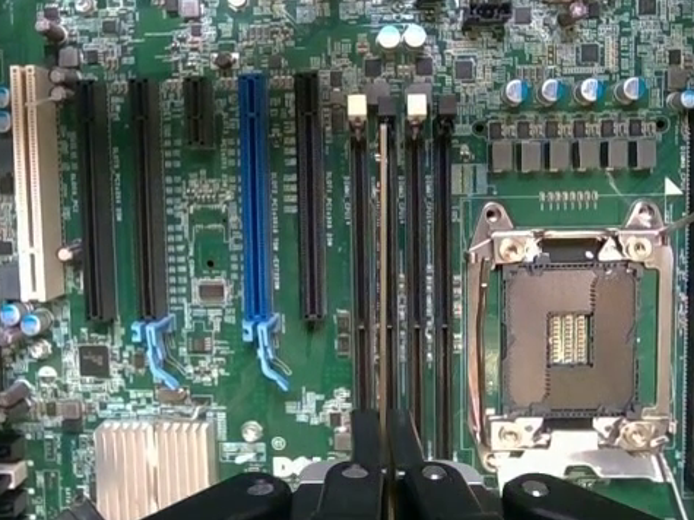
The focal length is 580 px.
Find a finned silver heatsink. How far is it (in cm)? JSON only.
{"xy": [154, 463], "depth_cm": 21.7}
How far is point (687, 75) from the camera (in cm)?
20.8
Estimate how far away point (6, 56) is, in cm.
21.8
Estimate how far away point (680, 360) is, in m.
0.215
